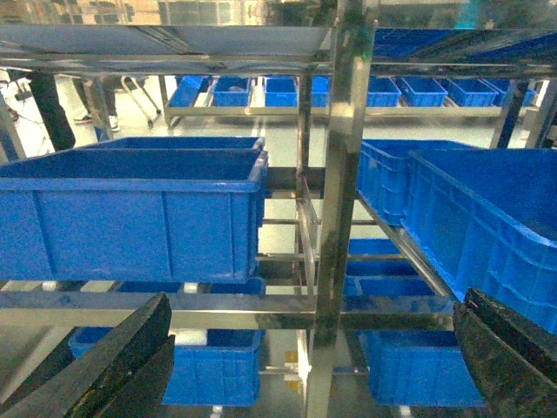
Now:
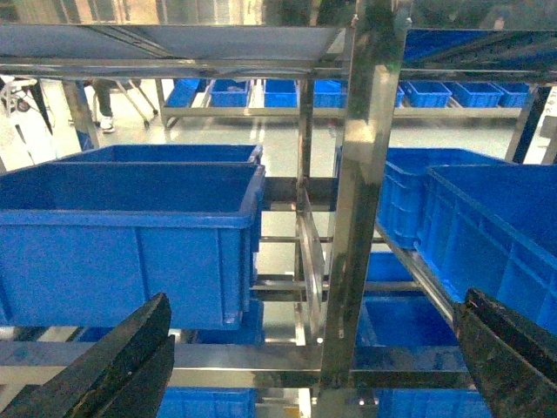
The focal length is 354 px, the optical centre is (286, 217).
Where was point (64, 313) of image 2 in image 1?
[102, 269]
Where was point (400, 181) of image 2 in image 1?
[389, 165]
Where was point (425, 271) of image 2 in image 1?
[409, 243]
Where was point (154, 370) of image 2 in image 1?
on the gripper
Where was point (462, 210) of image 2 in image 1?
[437, 183]
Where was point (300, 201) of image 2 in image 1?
[300, 189]
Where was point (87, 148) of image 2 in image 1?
[103, 139]
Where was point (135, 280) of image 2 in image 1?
[160, 239]
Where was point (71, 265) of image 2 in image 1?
[107, 225]
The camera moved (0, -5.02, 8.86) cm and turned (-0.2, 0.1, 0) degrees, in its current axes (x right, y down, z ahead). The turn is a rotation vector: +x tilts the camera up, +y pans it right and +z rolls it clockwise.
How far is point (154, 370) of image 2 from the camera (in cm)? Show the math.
In image 1: it moves with the camera, so can't triangulate
Depth ≈ 8.8 cm
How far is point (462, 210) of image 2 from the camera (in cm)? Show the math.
In image 1: (437, 183)
Lens distortion: small
With the camera's turn undone = (437, 183) rotated by (0.2, -0.1, 0) degrees = (436, 182)
Disparity in y = 182 - 210 = -28 px
Pixels from centre = 182 - 217 = -35 px
Depth = (focal length · move down - pixels from centre · move ahead) / disparity = (354 · (-5.02) - (-35) · 8.86) / (-28) = (-1777.08 - (-310.1)) / (-28) = -1466.98 / (-28) = 52.4 cm
